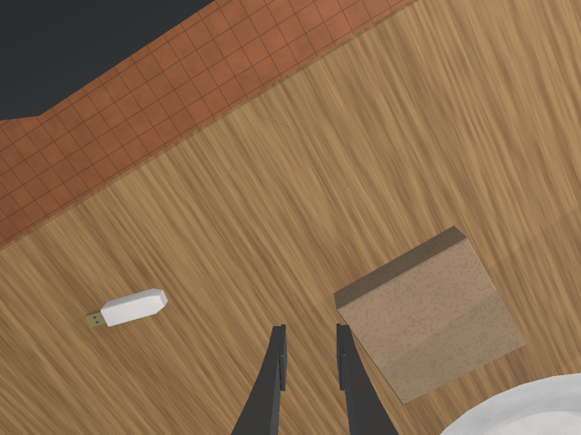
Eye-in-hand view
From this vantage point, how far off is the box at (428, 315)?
Approximately 236 mm.
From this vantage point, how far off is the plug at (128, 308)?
Approximately 249 mm.
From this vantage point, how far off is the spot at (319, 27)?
Approximately 982 mm.
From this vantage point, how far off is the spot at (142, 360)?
Approximately 274 mm.
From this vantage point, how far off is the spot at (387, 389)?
Approximately 278 mm.
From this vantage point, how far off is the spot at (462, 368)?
Approximately 246 mm.
